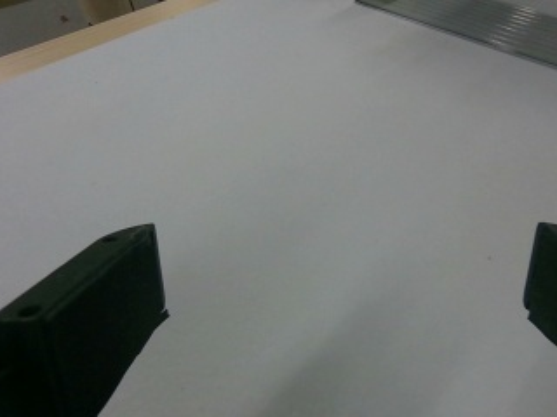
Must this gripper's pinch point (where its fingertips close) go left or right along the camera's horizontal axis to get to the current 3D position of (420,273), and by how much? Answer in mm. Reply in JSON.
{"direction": "right", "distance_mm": 49}

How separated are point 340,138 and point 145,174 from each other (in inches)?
4.90

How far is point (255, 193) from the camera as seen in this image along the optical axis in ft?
0.724

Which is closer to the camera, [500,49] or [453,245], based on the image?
[453,245]

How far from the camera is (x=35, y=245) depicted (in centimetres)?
20.4

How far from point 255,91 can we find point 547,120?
214mm

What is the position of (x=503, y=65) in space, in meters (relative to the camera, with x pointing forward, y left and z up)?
(0.300, -0.190, 0.121)

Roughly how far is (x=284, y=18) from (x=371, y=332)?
32.1 cm

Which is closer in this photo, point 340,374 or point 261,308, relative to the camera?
point 340,374

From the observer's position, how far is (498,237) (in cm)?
19.0

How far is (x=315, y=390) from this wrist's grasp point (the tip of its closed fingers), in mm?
75

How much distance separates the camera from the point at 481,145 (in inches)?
9.37

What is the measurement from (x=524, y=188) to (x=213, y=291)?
0.186m

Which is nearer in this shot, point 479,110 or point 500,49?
point 479,110

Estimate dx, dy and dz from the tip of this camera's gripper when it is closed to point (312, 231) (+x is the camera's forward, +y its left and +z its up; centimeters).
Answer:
(8.8, 0.2, -0.5)

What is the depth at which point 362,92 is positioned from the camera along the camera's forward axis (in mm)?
282

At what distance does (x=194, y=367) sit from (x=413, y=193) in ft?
0.479

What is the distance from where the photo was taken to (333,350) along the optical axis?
158 mm

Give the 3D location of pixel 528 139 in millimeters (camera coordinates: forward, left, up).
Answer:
(239, -168, 46)

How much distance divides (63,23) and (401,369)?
2208 millimetres

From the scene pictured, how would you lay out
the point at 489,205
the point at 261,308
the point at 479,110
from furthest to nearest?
the point at 479,110 → the point at 489,205 → the point at 261,308

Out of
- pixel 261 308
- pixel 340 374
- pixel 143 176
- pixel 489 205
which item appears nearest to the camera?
pixel 340 374

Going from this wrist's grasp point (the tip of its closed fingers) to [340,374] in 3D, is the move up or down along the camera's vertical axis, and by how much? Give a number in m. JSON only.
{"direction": "down", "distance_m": 0.060}

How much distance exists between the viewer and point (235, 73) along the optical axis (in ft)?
1.008

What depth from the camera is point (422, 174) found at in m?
0.223

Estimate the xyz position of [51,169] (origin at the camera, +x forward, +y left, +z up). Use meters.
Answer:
(0.242, 0.137, 0.024)

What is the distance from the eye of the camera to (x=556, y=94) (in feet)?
0.886
